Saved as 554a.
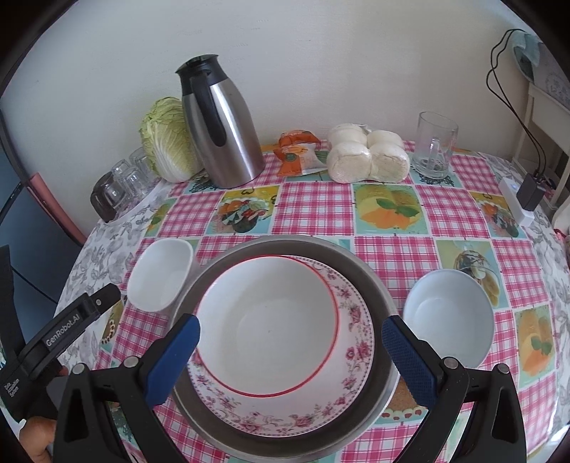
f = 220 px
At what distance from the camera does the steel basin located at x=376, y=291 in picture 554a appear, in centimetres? roughly 19.1 cm
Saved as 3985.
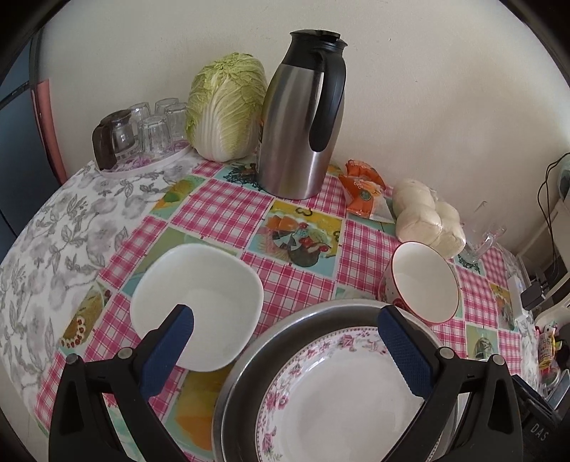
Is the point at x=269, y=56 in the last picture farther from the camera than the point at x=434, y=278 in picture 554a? yes
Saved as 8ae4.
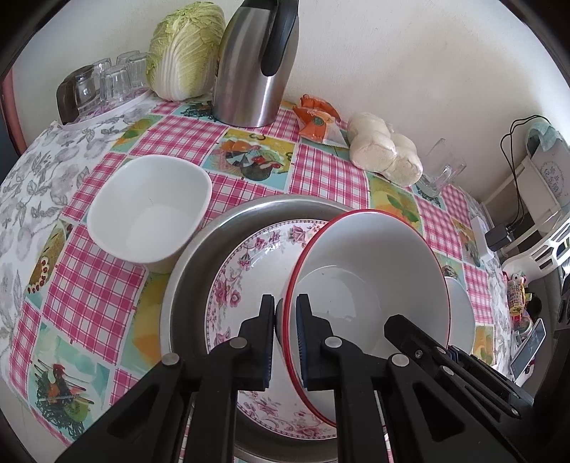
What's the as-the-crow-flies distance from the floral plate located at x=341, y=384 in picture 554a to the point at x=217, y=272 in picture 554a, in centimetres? roughly 17.6 cm
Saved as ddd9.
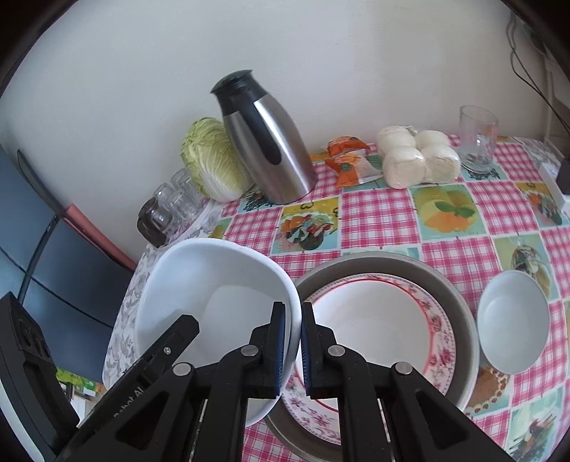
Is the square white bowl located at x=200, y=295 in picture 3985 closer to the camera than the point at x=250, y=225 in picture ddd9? yes
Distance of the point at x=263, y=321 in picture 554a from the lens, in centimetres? roughly 21.2 cm
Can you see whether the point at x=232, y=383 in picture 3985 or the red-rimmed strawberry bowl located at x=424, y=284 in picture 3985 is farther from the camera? the red-rimmed strawberry bowl located at x=424, y=284 in picture 3985
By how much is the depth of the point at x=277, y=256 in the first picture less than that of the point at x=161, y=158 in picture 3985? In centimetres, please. 18.4 cm
